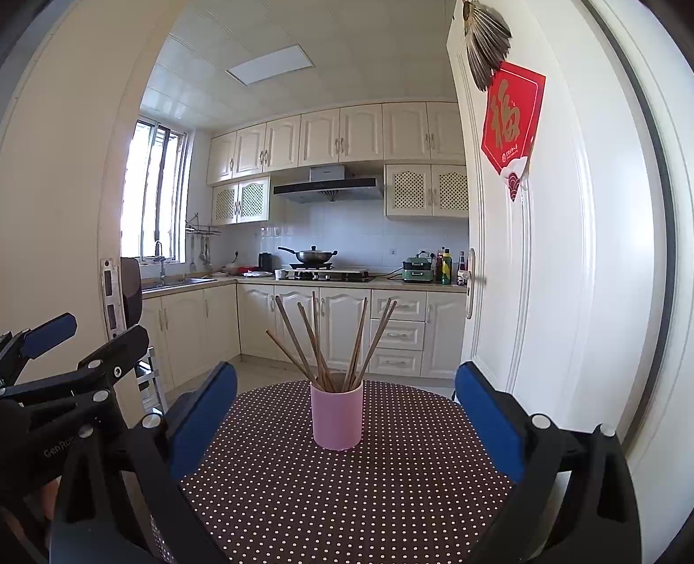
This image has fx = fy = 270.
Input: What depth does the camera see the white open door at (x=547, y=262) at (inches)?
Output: 17 inches.
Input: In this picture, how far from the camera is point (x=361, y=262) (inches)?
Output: 98 inches.
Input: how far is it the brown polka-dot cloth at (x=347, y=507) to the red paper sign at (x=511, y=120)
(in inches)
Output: 32 inches.
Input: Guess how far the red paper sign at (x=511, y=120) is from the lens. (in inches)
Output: 19 inches.
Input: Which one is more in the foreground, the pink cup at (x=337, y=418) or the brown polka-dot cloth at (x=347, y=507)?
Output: The brown polka-dot cloth.
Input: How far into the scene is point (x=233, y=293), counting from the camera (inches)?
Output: 89 inches.
